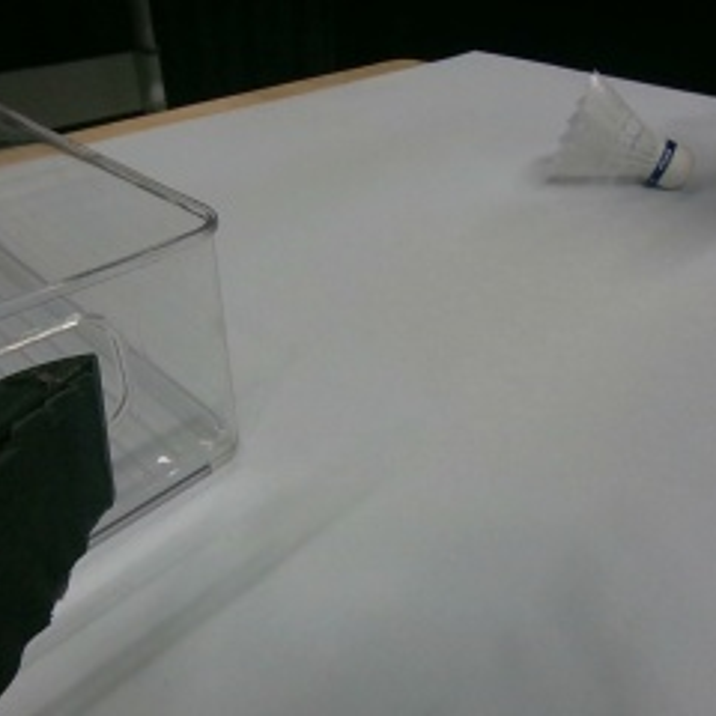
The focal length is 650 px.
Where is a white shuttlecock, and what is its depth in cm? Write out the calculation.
Location: (610, 144)
Endpoints: (571, 124), (684, 178)
Apparent size = √((684 - 571)² + (178 - 124)²) = 125 px
Real size ≈ 7.4 cm
Depth = focal length · real size / apparent size = 650 · 7.4 / 125 = 38.5 cm
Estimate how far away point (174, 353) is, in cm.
16.5
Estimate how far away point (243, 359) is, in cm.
24.5
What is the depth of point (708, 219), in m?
0.359
